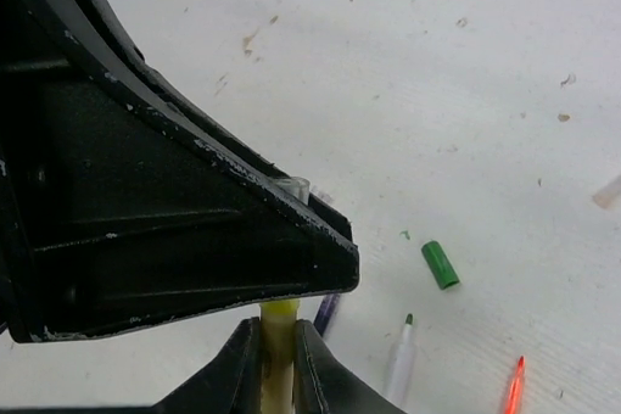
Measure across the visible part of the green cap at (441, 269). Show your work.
True size ~ 3.2 cm
Endpoints: (428, 242), (451, 287)
Size in the image = sqrt((451 - 428)**2 + (287 - 242)**2) = 51 px
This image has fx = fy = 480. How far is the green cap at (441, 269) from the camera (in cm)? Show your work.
Distance from the camera = focal length * true size / size in the image = 480 * 3.2 / 51 = 30.1 cm
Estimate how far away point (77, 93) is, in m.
0.101
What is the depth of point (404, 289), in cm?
31.5
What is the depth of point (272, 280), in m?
0.125
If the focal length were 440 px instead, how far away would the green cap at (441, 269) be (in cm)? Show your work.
Distance from the camera = focal length * true size / size in the image = 440 * 3.2 / 51 = 27.6 cm
